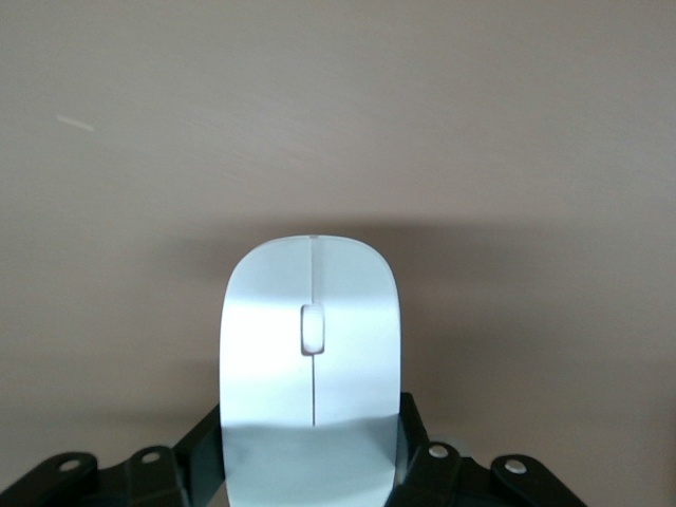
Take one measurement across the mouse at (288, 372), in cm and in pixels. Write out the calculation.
Real size: about 5.8 cm
Endpoints: (219, 376), (401, 368)
Apparent size = sqrt((401 - 219)^2 + (376 - 368)^2) = 182 px
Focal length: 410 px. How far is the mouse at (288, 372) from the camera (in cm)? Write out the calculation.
Distance from the camera = focal length * real size / apparent size = 410 * 5.8 / 182 = 13.1 cm
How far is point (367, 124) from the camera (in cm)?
19.3
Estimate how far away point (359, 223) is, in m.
0.20
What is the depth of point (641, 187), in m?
0.20
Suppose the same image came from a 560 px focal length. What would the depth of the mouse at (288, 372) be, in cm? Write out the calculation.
Distance from the camera = focal length * real size / apparent size = 560 * 5.8 / 182 = 17.8 cm
